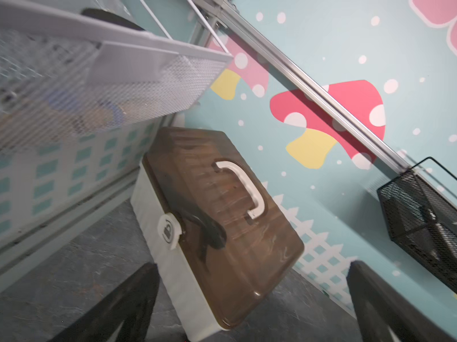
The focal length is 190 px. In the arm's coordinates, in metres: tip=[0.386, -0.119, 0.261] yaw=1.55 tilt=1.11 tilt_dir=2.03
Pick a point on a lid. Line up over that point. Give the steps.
Lid: pixel (241, 246)
Spot straight below the gripper: (22, 196)
Gap right in the picture ≈ 0.173 m
Gap up in the picture ≈ -0.079 m
Picture right, in the arm's axes = (cos(yaw), sin(yaw)) = (cos(1.55), sin(1.55)) = (0.021, 1.000)
Picture up, in the arm's axes = (-sin(yaw), cos(yaw)) = (-1.000, 0.021)
Move = gap right × picture right + gap up × picture up = 0.173 × (0.021, 1.000) + (-0.079) × (-1.000, 0.021) = (0.083, 0.171) m
Goal = tip + move = (0.386, -0.119) + (0.083, 0.171) = (0.469, 0.052) m
Distance to move = √(0.083² + 0.171²) = 0.190 m
Lined up already (within 0.02 m)? 0.190 ≥ 0.02, so no
